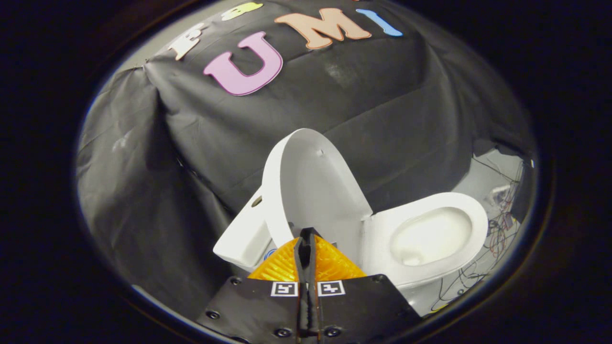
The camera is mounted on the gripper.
Is the gap between the camera and the spot at pixel (267, 113) smaller than 79 cm? Answer in JSON.
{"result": true}
Tell me the distance between the camera and the black cloth wall located at (201, 129). Use cm. Answer in JSON.
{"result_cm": 51.8}
What is the distance between the camera and the spot at pixel (246, 74)? Use cm. Answer in JSON.
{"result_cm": 43.4}
I need to know: is the white tank located at (244, 237) over 10 cm from the camera? Answer in JSON.
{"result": true}
distance camera the spot at pixel (276, 75)
Use cm. Answer in JSON.
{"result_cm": 45.0}
How far back from the lens is the spot at pixel (297, 91)? Use cm. Answer in JSON.
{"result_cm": 49.3}
